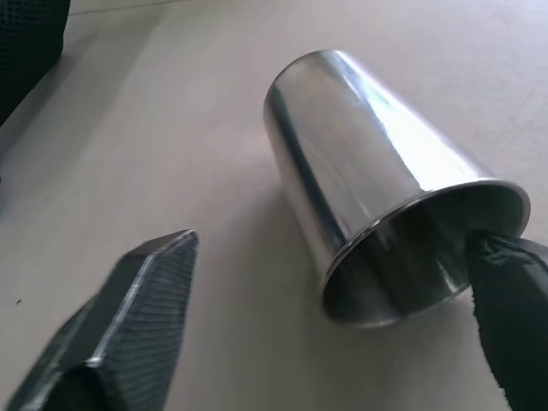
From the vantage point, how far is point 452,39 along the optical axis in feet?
0.584

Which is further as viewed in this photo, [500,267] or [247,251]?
[247,251]

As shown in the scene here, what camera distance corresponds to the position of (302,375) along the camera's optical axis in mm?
119

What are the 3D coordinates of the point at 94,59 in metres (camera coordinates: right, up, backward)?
(-0.128, 0.104, -0.283)

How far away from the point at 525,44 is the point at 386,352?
5.61 inches

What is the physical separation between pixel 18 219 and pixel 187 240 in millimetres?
170

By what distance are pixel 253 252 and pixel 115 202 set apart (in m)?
0.087

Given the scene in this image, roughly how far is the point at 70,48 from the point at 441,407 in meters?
0.330

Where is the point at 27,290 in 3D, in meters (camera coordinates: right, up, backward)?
(-0.115, -0.040, -0.187)

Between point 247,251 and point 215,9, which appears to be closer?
point 247,251

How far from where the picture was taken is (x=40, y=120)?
0.265 meters

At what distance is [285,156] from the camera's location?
0.128 m

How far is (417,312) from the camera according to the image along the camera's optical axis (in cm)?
10.9

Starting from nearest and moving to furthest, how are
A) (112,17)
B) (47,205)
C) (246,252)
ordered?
(246,252)
(47,205)
(112,17)

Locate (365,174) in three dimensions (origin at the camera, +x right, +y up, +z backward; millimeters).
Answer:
(23, 8, -97)

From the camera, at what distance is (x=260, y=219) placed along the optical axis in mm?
162

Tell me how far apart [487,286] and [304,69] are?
0.309 feet

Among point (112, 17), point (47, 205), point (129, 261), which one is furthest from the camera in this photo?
point (112, 17)

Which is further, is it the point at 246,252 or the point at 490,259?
the point at 246,252

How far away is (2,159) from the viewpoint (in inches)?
10.08

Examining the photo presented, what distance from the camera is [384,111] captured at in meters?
0.113

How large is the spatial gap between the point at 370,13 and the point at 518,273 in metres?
0.179

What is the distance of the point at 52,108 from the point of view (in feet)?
0.882
